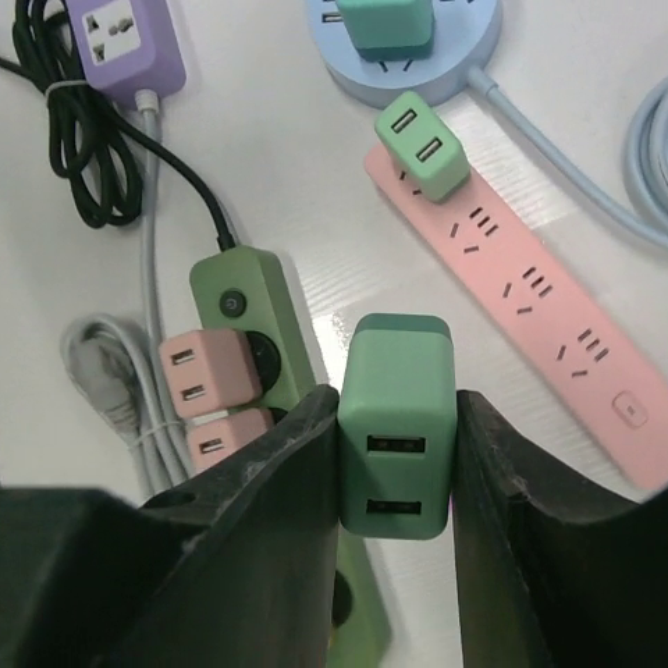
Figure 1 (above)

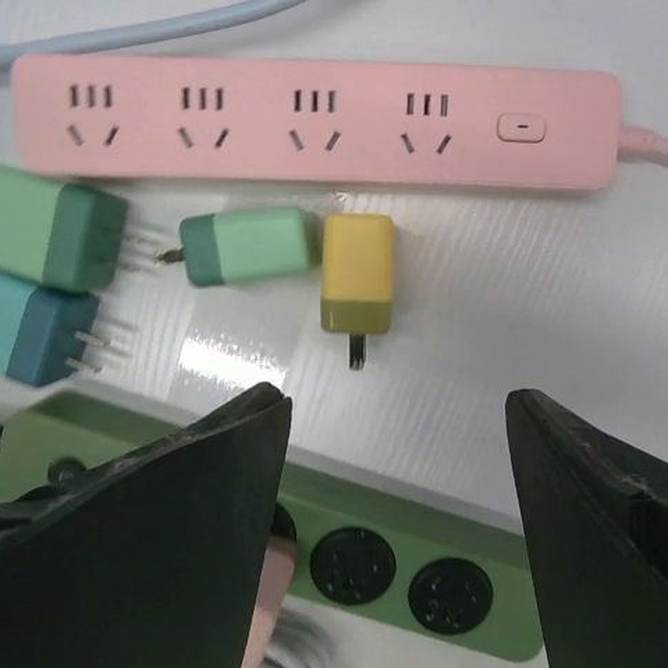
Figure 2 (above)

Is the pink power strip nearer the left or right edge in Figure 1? right
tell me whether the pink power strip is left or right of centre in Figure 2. left
